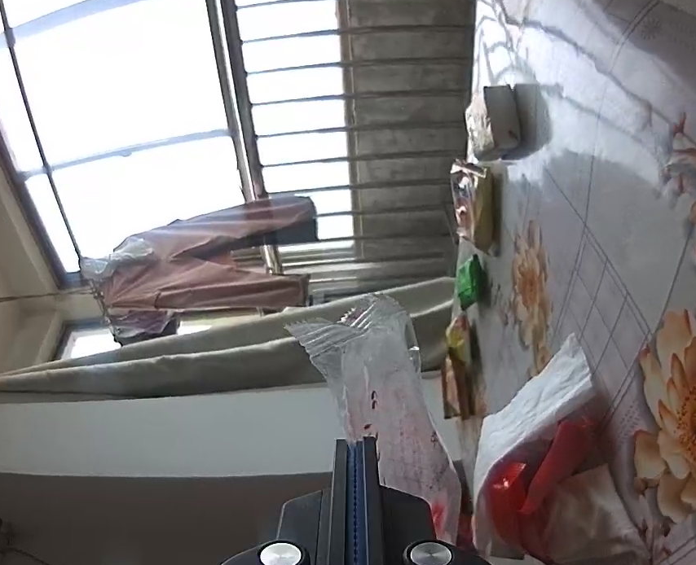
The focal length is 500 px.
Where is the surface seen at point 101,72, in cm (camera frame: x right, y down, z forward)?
(-117.0, -102.8, 205.1)

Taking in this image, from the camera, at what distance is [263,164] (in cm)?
230.2

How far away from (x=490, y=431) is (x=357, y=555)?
320 millimetres

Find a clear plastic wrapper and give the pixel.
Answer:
[387,385]

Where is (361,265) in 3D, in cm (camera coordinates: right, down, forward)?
(7.2, -9.0, 269.1)

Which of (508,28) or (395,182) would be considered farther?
(395,182)

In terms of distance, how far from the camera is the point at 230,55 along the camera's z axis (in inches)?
75.61

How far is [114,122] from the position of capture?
2.22 m

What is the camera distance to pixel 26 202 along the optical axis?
244.5cm

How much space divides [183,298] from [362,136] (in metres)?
1.06

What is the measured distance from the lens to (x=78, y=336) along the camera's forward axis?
9.047ft

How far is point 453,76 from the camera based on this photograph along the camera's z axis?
2047 millimetres

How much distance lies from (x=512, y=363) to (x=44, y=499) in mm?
1584

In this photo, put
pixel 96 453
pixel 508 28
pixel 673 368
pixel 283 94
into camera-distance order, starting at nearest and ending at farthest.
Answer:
pixel 673 368, pixel 508 28, pixel 96 453, pixel 283 94

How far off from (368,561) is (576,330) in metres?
0.30

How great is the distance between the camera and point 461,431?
29.60 inches

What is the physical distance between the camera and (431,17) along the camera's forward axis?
1871 mm

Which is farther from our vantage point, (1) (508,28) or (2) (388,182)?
(2) (388,182)
